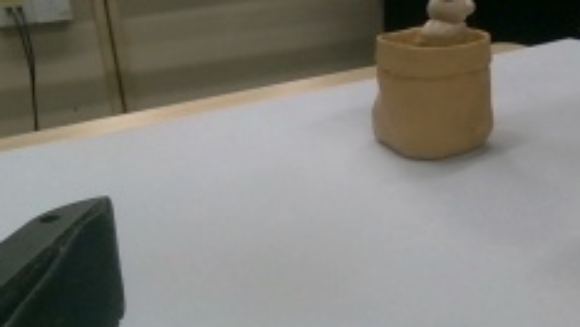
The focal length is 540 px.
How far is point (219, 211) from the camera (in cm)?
31.3
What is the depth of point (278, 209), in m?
0.314
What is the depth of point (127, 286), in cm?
25.3
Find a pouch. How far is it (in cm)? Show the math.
Location: (435, 92)
Edges: (380, 92), (492, 92)
Size in the image = 492 − 380 = 112 px
Real size ≈ 7.6 cm
Distance = focal length × real size / size in the image = 540 × 7.6 / 112 = 36.6 cm
